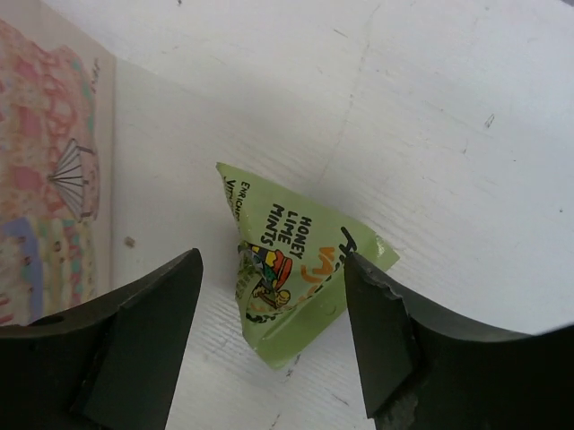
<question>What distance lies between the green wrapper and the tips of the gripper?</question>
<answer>approx. 0.6 inches</answer>
